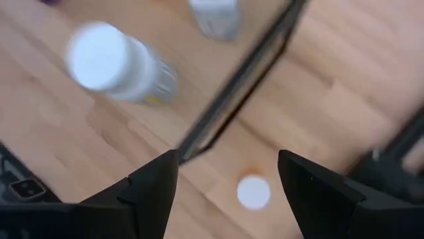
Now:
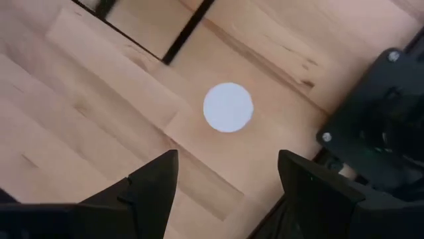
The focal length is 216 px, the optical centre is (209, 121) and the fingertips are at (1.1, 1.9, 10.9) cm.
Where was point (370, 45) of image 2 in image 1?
[360, 138]
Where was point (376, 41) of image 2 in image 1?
[365, 137]
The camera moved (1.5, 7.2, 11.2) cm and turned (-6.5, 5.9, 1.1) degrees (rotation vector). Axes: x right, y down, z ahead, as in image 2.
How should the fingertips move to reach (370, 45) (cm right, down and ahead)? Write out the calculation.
Same point in image 1: (360, 138)
Lens distortion: small
With the camera's turn undone = (360, 138) rotated by (6.5, -5.9, -1.1) degrees = (329, 111)
Disparity in y = 111 - 45 = 66 px
Pixels from centre = 111 - 121 = -10 px
Depth = (focal length × move down - pixels from centre × move ahead) / disparity = (216 × 7.2 - (-10) × 11.2) / 66 = (1555.2 - (-112)) / 66 = 1667.2 / 66 = 25.3 cm
Right of the camera ≈ 19.1 cm
Down from the camera ≈ -9.0 cm
From the fingertips = (right, down, depth) - fingertips = (19.1, -9.0, 25.3) - (1.1, 1.9, 10.9) = (18.0, -10.9, 14.4) cm
Would the fingertips close on that exact spot? no
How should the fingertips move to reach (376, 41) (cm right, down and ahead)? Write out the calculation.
Same point in image 1: (365, 137)
Lens distortion: small
With the camera's turn undone = (365, 137) rotated by (6.5, -5.9, -1.1) degrees = (333, 110)
Disparity in y = 110 - 41 = 69 px
Pixels from centre = 110 - 121 = -11 px
Depth = (focal length × move down - pixels from centre × move ahead) / disparity = (216 × 7.2 - (-11) × 11.2) / 69 = (1555.2 - (-123.2)) / 69 = 1678.4 / 69 = 24.3 cm
Right of the camera ≈ 19.1 cm
Down from the camera ≈ -9.1 cm
From the fingertips = (right, down, depth) - fingertips = (19.1, -9.1, 24.3) - (1.1, 1.9, 10.9) = (18.0, -11.0, 13.4) cm
Would the fingertips close on that exact spot? no
